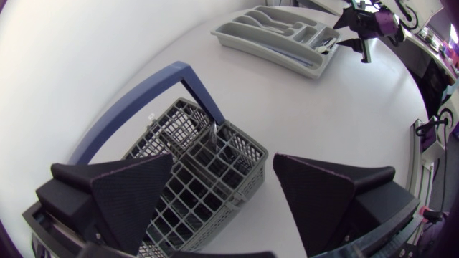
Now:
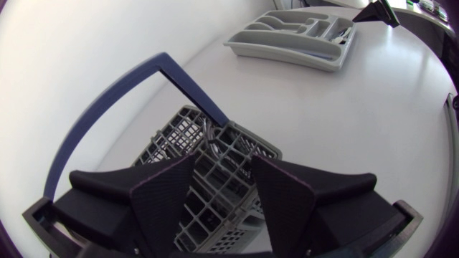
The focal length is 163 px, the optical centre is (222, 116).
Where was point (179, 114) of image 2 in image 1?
[175, 105]
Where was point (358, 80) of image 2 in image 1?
[333, 90]
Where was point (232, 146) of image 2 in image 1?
[228, 143]
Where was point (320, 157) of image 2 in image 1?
[291, 152]
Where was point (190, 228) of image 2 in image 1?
[195, 209]
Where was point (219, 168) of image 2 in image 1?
[218, 160]
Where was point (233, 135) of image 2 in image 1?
[228, 133]
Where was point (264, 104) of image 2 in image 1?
[245, 98]
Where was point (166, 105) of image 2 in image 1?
hidden
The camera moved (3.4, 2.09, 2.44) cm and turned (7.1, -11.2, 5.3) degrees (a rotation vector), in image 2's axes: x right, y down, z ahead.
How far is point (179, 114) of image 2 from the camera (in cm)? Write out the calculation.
Same point in image 1: (175, 105)
Lens distortion: small
Without the rotation = (175, 105) rotated by (-7.1, 11.2, -5.3) degrees = (208, 128)
Parallax in x = 208 - 179 = 29 px
Pixels from centre = 208 - 222 = -14 px
Depth = (focal length * move right - pixels from centre * move ahead) / parallax = (163 * 3.4 - (-14) * 2.44) / 29 = (554.2 - (-34.16)) / 29 = 588.36 / 29 = 20.3 cm
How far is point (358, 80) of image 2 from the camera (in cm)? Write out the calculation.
Same point in image 1: (333, 90)
Lens distortion: too large to triangulate
Estimated depth: about 23.6 cm
